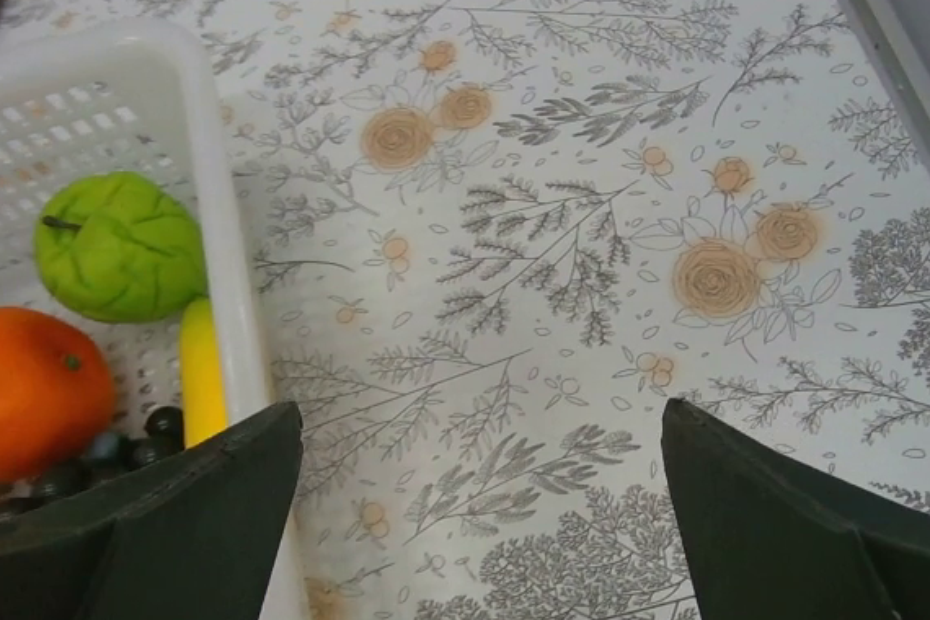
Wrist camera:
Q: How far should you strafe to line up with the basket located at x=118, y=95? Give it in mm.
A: 157 mm left to line up with the basket located at x=118, y=95.
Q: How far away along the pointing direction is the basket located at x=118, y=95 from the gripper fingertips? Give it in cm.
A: The basket located at x=118, y=95 is 17.0 cm ahead.
